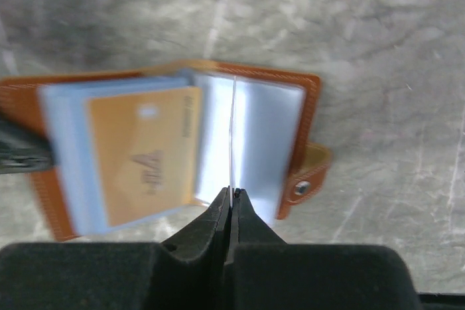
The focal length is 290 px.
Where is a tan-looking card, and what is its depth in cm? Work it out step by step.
Location: (144, 124)
Edges: (98, 163), (196, 151)
Size in pixels = √((196 - 98)² + (163 - 151)²) = 99 px
Actual size ≈ 5.3 cm
Depth = focal length × actual size / size in pixels = 290 × 5.3 / 99 = 15.5 cm
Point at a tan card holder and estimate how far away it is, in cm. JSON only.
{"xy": [13, 91], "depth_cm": 11.4}
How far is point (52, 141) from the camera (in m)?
0.128
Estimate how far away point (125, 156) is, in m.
0.147
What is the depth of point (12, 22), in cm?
17.6
